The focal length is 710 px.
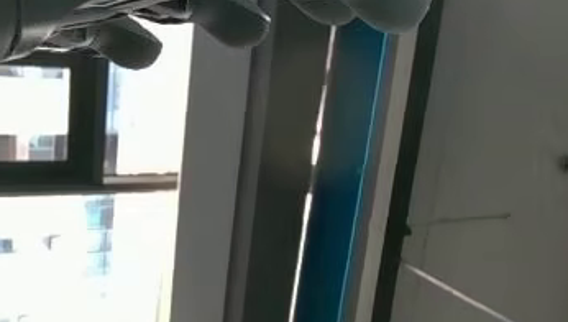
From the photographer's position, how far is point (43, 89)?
3.037m

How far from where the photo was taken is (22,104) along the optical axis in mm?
3006

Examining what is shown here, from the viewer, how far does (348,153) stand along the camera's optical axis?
2046 millimetres

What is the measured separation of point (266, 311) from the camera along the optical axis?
2612 mm

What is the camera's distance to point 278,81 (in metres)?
2.451

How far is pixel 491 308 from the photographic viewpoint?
228.4 centimetres

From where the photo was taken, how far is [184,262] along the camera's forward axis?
2.596 meters

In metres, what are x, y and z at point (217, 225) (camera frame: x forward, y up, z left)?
(2.619, -0.241, 0.251)

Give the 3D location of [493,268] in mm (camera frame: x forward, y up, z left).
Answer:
(2276, -340, -653)

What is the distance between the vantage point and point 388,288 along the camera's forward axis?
2643 millimetres

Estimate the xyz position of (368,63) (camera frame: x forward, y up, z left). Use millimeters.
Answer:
(1978, 264, -225)

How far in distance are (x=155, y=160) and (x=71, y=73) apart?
1.773 feet

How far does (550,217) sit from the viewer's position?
2.113 meters
